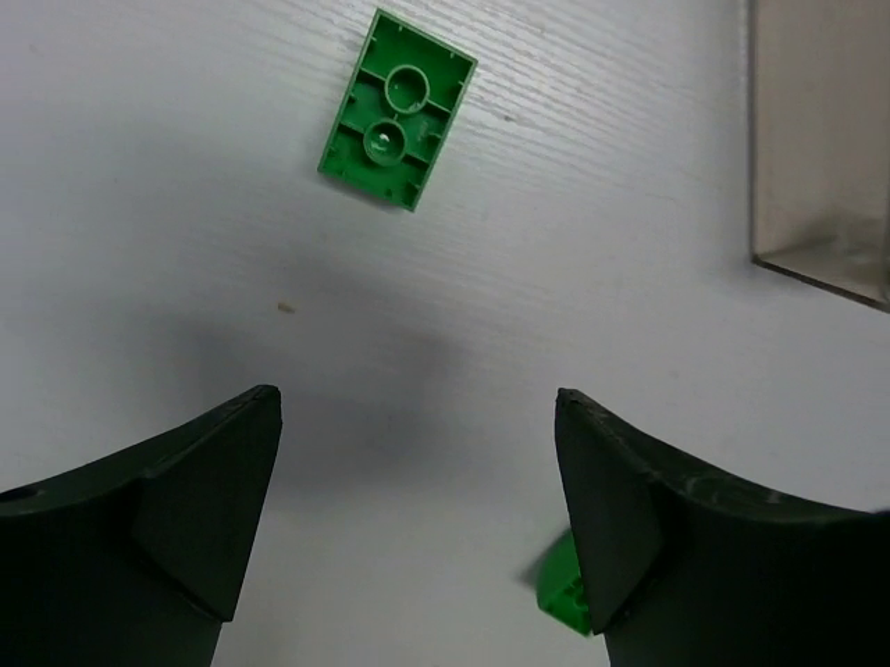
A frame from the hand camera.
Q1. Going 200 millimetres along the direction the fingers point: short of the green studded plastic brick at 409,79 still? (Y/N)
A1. N

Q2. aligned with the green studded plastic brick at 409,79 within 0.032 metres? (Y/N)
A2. N

